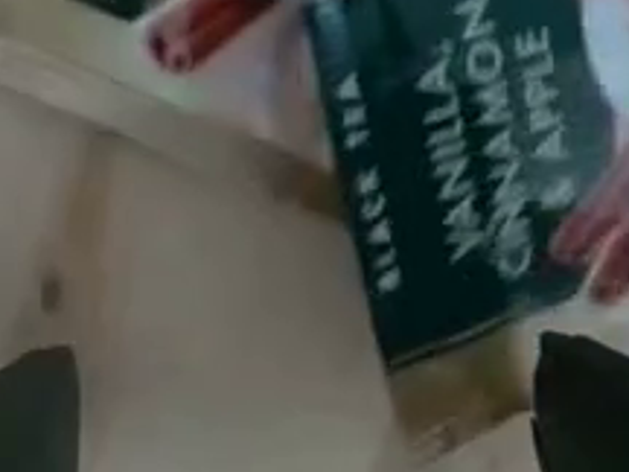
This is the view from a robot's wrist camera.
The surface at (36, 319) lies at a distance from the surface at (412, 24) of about five centimetres.
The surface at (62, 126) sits ten centimetres from the camera.
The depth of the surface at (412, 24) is ten centimetres.
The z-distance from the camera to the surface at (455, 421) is eleven centimetres.
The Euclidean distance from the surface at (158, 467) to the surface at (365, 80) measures five centimetres.
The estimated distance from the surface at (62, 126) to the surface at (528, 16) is five centimetres.
